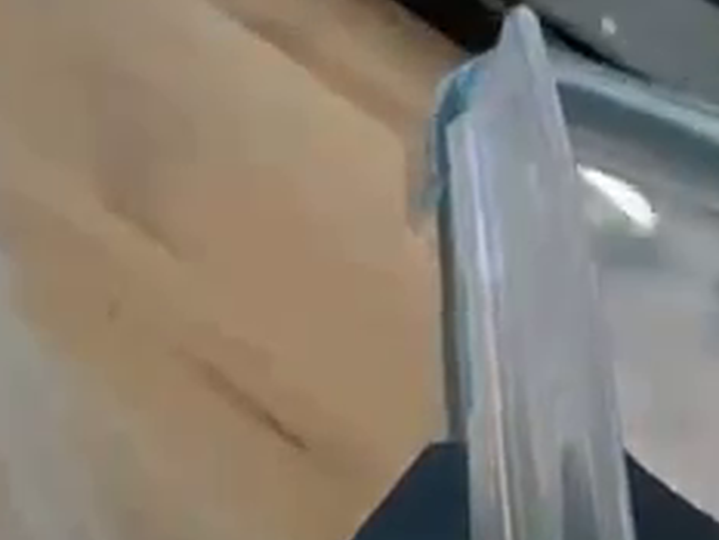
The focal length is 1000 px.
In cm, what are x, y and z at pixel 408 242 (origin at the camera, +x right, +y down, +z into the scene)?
(1.6, -0.8, 30.3)

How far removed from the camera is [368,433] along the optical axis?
0.257 meters

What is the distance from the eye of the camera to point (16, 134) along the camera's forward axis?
300 mm

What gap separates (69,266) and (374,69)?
0.135m

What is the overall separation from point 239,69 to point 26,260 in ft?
0.342

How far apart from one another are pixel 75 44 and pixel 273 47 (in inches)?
2.51

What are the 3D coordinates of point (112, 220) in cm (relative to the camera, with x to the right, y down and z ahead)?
(-6.7, -1.3, 28.6)

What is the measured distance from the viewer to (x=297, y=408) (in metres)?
0.258

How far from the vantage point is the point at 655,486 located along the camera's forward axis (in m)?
0.092

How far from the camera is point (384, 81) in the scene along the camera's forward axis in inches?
13.83

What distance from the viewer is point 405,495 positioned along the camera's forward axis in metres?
0.090

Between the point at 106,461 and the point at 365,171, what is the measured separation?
4.99 inches

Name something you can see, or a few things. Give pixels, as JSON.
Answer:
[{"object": "clear lid", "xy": [529, 436]}]

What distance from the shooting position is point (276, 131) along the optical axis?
32.4 cm

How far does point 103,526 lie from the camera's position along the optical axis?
0.748ft
